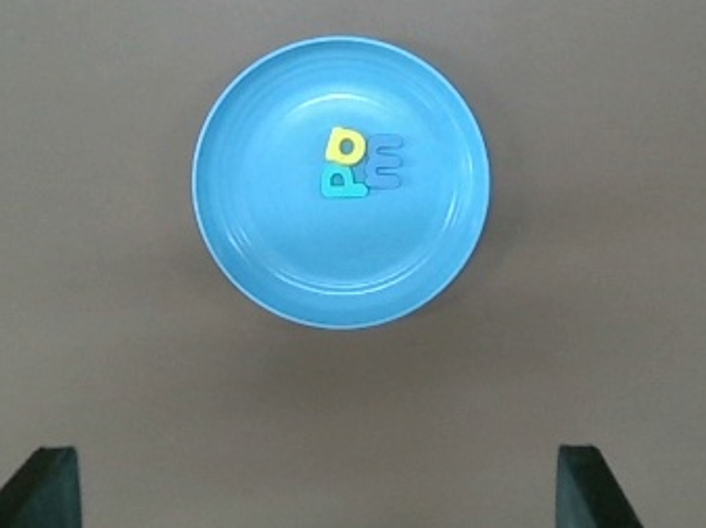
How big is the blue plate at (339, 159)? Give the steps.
Actual span ≈ 19.5 cm
Edges: (193, 183), (487, 183)
Span in pixels = 487 - 193 = 294 px
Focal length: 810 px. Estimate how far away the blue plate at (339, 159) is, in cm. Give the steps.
Distance from the camera = focal length · actual span / span in pixels = 810 · 19.5 / 294 = 53.7 cm
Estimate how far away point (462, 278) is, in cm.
57.0
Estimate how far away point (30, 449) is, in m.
0.583
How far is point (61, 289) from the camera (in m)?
0.566
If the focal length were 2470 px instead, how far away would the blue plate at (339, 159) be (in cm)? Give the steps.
Distance from the camera = focal length · actual span / span in pixels = 2470 · 19.5 / 294 = 163.8 cm
